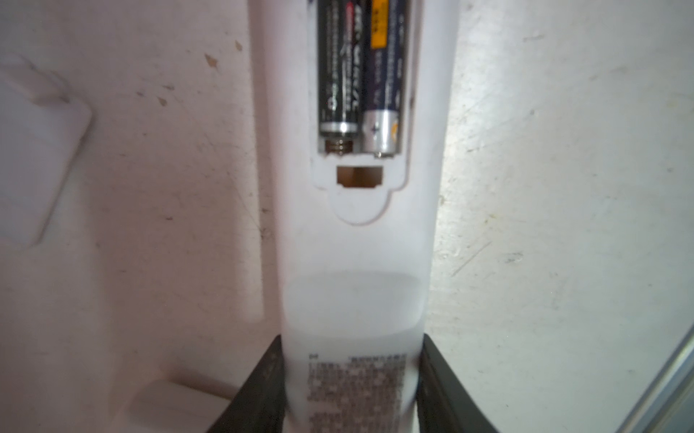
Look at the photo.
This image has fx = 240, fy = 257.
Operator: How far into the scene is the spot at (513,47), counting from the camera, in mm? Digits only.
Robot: 75
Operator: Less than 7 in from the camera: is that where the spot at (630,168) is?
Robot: yes
